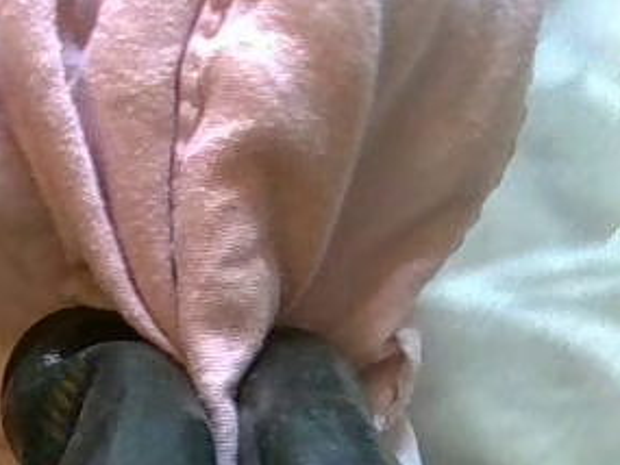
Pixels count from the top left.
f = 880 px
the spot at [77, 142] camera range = 8.2 cm.
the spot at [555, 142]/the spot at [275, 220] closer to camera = The spot at [275, 220].
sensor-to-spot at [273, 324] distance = 8.7 cm.
